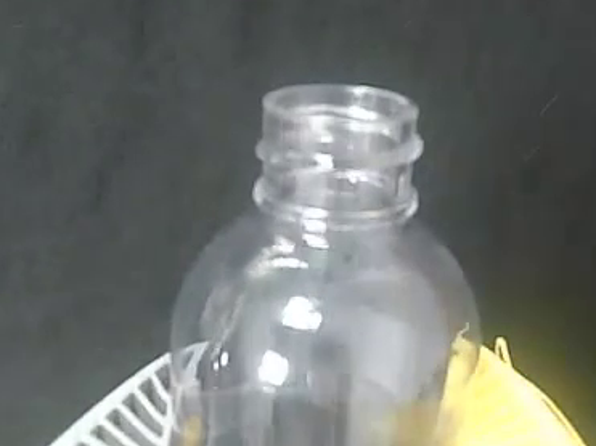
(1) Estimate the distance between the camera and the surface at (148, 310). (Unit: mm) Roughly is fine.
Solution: 197 mm
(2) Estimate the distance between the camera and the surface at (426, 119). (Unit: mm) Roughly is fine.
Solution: 189 mm
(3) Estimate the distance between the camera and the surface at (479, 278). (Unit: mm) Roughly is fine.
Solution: 184 mm
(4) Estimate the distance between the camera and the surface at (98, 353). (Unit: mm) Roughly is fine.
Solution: 198 mm
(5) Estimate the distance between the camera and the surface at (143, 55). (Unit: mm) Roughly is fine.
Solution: 203 mm
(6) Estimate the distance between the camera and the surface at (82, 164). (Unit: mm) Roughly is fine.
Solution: 203 mm
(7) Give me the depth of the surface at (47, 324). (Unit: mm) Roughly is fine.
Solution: 201 mm
